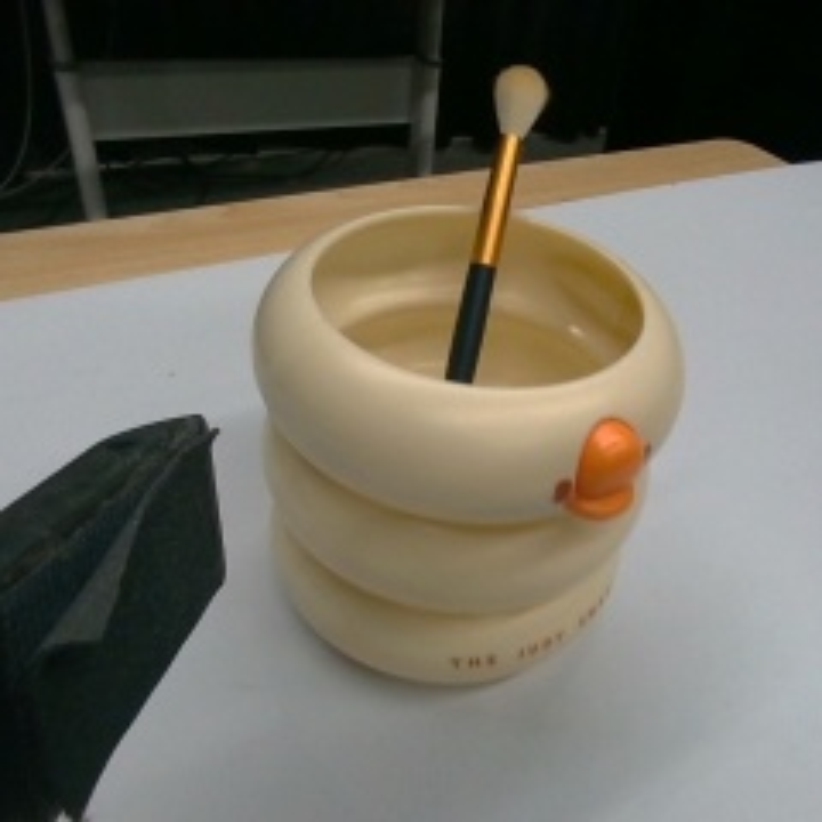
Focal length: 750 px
Q1. Let's figure out how wide the cup is. A rough figure will do.
A1. 97 millimetres

Q2. For this image, determine the depth of the cup. A rough figure will do.
A2. 147 millimetres

